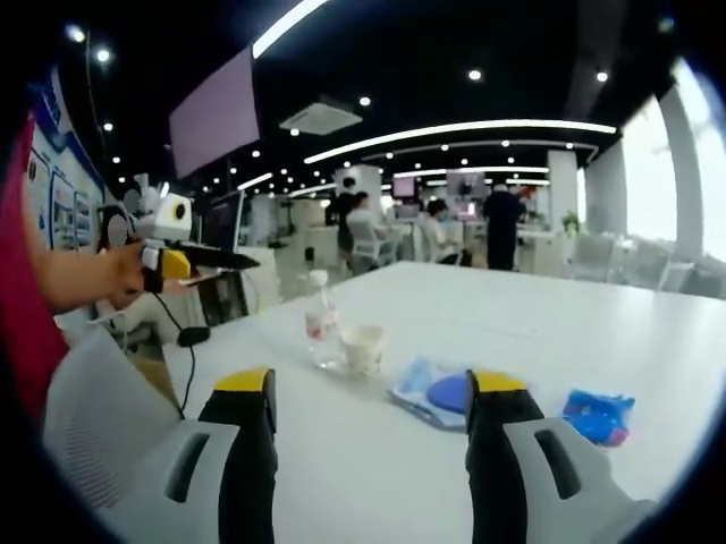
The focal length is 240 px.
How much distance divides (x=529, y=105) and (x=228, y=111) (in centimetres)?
414.0

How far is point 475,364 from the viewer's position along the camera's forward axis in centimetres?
38.7

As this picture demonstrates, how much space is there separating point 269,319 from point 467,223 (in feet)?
10.783

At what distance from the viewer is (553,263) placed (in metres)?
2.284

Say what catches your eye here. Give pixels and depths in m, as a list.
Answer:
- bottle (321, 317): 0.403 m

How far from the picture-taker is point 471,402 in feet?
0.264

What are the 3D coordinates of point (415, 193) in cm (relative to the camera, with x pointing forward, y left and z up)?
(352.2, -72.8, 113.3)

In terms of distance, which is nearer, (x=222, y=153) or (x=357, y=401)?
(x=357, y=401)

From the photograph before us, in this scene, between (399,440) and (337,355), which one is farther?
(337,355)

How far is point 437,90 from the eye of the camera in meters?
2.619

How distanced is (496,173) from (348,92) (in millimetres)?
4198

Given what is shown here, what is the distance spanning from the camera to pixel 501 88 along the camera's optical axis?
2.264 m

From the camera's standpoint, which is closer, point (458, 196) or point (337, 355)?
point (337, 355)

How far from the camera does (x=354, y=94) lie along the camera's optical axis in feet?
9.159

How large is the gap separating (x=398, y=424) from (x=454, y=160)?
5977mm

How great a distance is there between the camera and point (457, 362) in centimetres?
40.5

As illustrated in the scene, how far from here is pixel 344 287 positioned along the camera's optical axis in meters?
0.924

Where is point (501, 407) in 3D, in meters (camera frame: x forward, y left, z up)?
(0.066, -0.048, -0.051)
